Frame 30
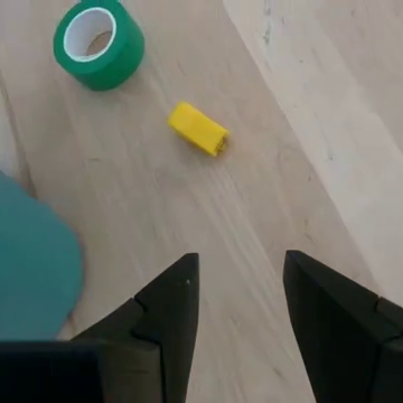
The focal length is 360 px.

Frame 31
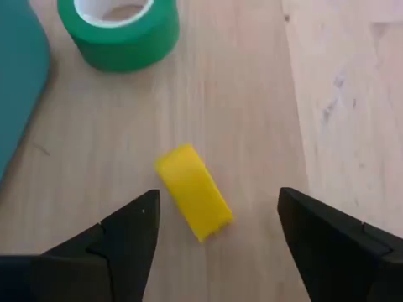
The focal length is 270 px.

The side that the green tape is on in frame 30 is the left.
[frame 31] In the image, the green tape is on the left.
